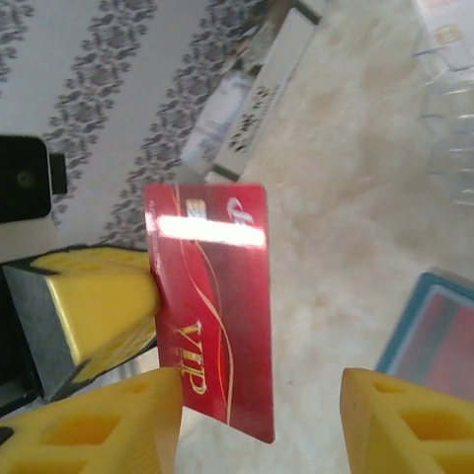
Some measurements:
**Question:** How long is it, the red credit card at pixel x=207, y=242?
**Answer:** Approximately 8.4 cm

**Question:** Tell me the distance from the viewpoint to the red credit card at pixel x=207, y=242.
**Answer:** Approximately 12.8 cm

